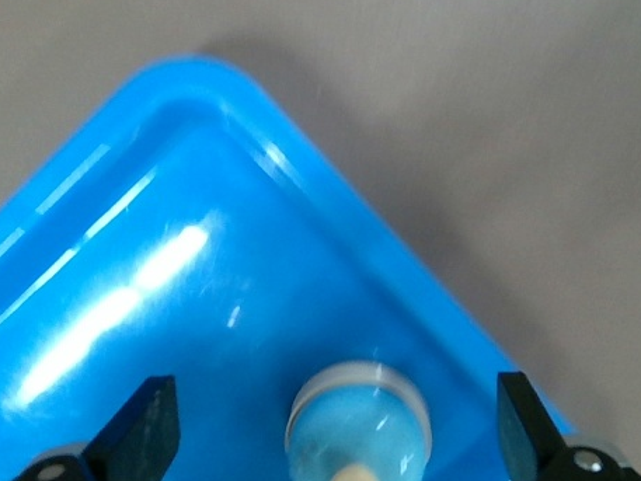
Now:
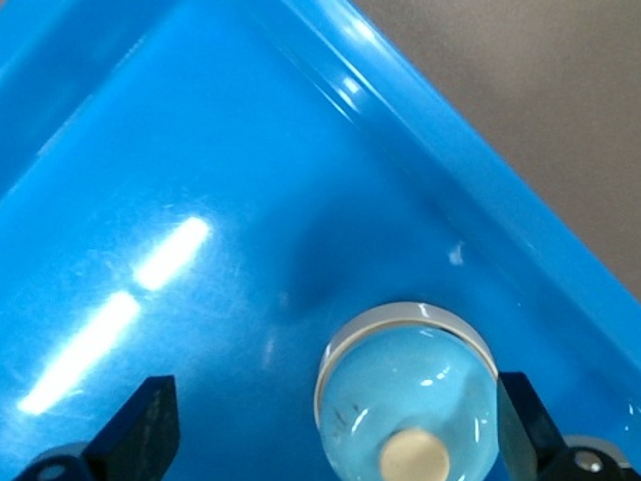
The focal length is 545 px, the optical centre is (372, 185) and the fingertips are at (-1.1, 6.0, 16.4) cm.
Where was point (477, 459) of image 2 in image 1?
out of view
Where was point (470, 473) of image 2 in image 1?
out of view
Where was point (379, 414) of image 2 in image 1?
[331, 453]
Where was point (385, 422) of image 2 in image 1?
[335, 459]
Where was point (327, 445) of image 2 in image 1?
[293, 471]
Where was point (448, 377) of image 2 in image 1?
[384, 429]
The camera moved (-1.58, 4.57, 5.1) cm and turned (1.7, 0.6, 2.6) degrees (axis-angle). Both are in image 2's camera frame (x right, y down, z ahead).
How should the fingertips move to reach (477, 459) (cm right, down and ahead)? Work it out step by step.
Match in image 1: out of view, so can't triangulate
Depth ≈ 16.6 cm
Right of the camera = (x − centre x) × depth ÷ focal length = (477 − 372) × 16.6 ÷ 545 = 3.2 cm
Down from the camera = (y − centre y) × depth ÷ focal length = (459 − 185) × 16.6 ÷ 545 = 8.3 cm
Offset = (right, down, depth) − fingertips = (3.2, 8.3, 16.6) − (-1.1, 6.0, 16.4) = (4.3, 2.3, 0.2) cm
Between the fingers? no
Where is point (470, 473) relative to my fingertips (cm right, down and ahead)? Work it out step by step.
Match in image 1: out of view, so can't triangulate
Depth ≈ 16.6 cm
Right of the camera = (x − centre x) × depth ÷ focal length = (470 − 372) × 16.6 ÷ 545 = 3.0 cm
Down from the camera = (y − centre y) × depth ÷ focal length = (473 − 185) × 16.6 ÷ 545 = 8.8 cm
Offset = (right, down, depth) − fingertips = (3.0, 8.8, 16.6) − (-1.1, 6.0, 16.4) = (4.1, 2.8, 0.2) cm
Between the fingers? no
